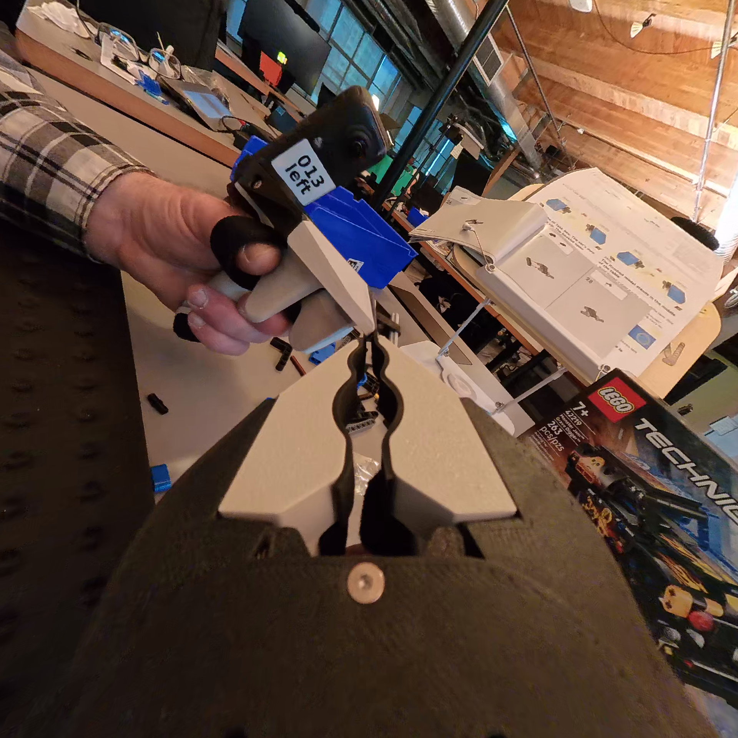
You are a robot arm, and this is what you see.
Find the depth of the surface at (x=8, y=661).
4.0 in

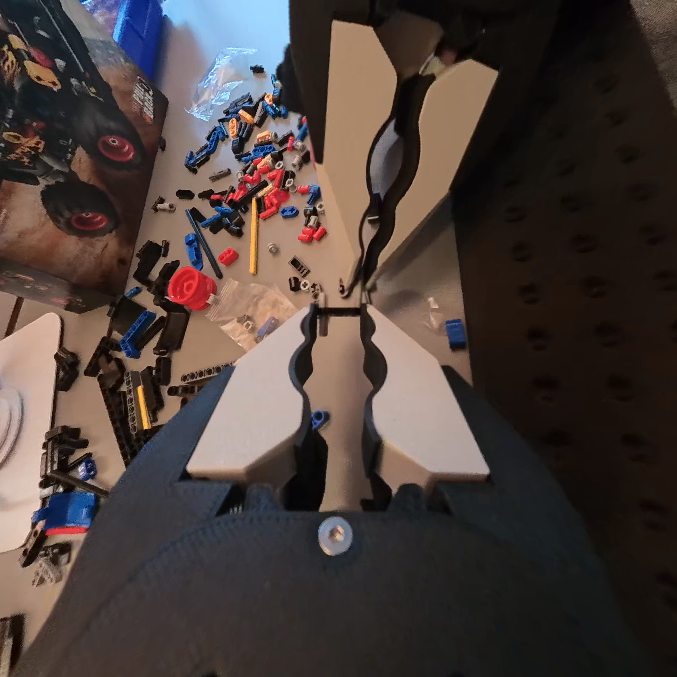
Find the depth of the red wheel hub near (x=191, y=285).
9.1 in

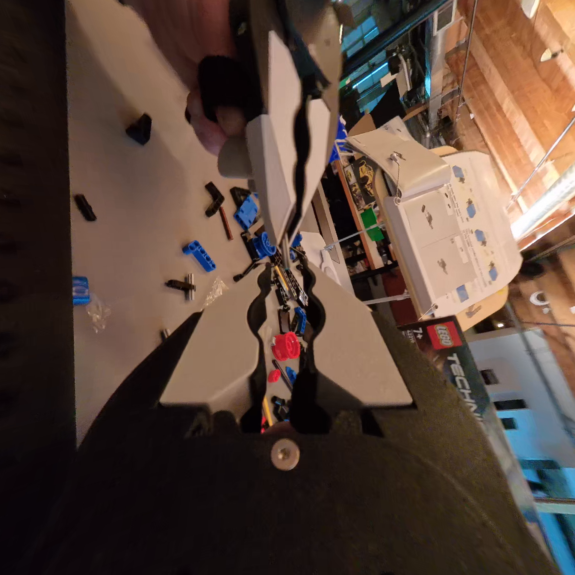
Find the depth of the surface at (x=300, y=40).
5.2 in

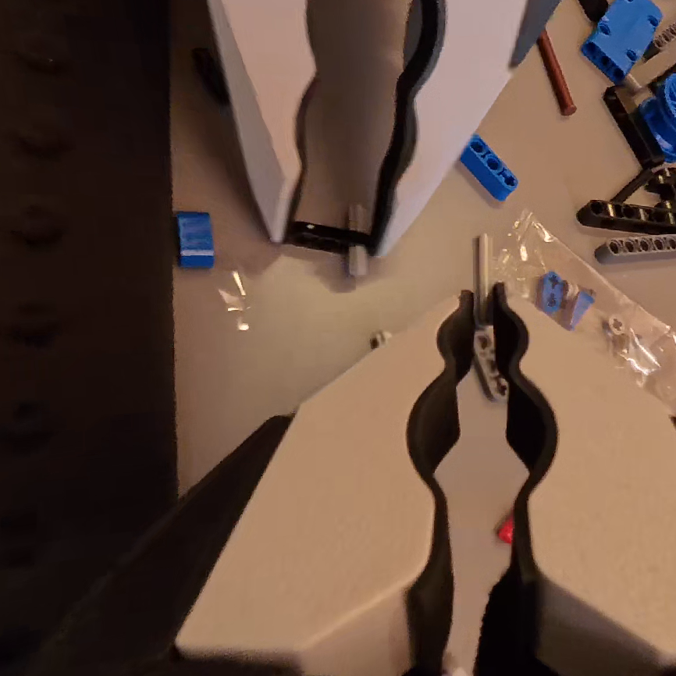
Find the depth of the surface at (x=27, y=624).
5.1 in

